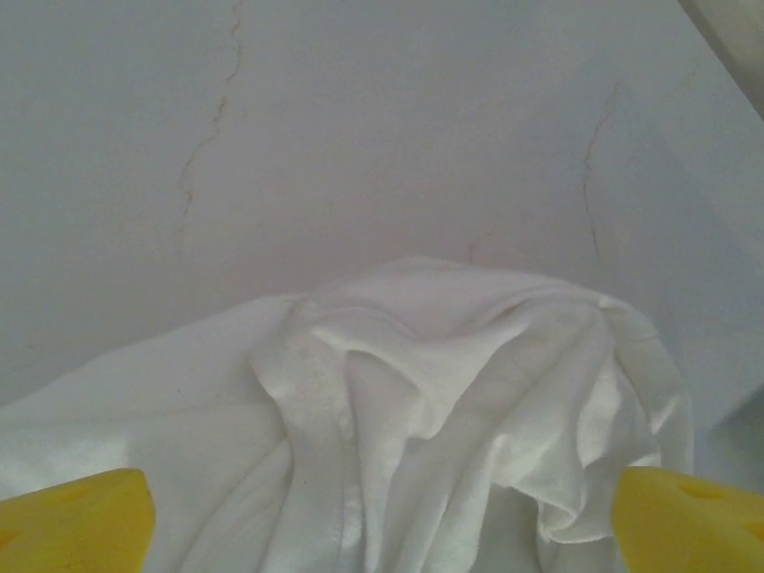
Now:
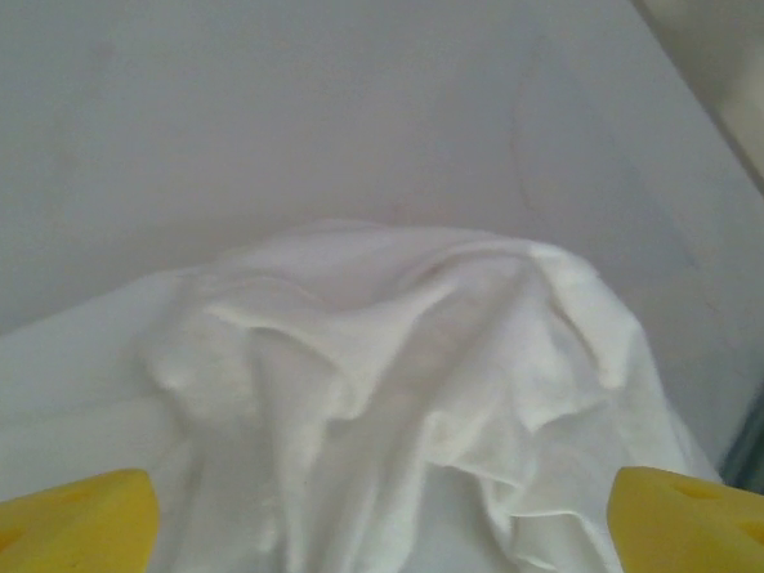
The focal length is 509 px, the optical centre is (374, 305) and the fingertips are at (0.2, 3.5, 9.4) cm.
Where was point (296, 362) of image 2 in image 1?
[387, 381]
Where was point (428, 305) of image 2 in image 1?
[503, 342]
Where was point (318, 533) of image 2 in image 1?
[394, 537]
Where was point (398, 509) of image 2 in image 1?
[465, 522]
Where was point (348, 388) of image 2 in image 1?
[428, 409]
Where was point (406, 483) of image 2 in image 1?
[473, 499]
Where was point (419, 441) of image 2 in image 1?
[487, 462]
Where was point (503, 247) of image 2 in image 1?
[573, 295]
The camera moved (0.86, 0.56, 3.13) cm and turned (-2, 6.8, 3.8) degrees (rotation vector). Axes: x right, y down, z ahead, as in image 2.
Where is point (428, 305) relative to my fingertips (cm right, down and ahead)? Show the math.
In image 1: (503, 342)
Lens distortion: small
With the camera's turn undone = (503, 342) rotated by (2, -6.8, -3.8) degrees = (442, 317)
Shift in x = 442 - 428 = 14 px
Pixels from centre = 442 - 374 = 68 px
Depth = (focal length * move right - pixels from centre * move ahead) / shift = (509 * 0.86 - 68 * 3.13) / 14 = (437.74 - 212.84) / 14 = 224.9 / 14 = 16.1 cm
Right of the camera = (x - centre x) * depth / focal length = (428 - 374) * 16.1 / 509 = 1.7 cm
Down from the camera = (y - centre y) * depth / focal length = (305 - 305) * 16.1 / 509 = 0.0 cm
Offset = (right, down, depth) - fingertips = (1.7, 0.0, 16.1) - (0.2, 3.5, 9.4) = (1.5, -3.5, 6.7) cm
Between the fingers? no
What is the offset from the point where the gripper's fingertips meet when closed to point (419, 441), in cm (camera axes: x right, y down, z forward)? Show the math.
In image 1: (487, 462)
Lens distortion: small, but the shift is too small to rely on once the turn is undone
Depth by eye ~ 15.0 cm
Right of the camera = (x - centre x) * depth / focal length = (419 - 374) * 15.0 / 509 = 1.3 cm
Down from the camera = (y - centre y) * depth / focal length = (441 - 305) * 15.0 / 509 = 4.0 cm
Offset = (right, down, depth) - fingertips = (1.3, 4.0, 15.0) - (0.2, 3.5, 9.4) = (1.1, 0.5, 5.6) cm
Between the fingers? no
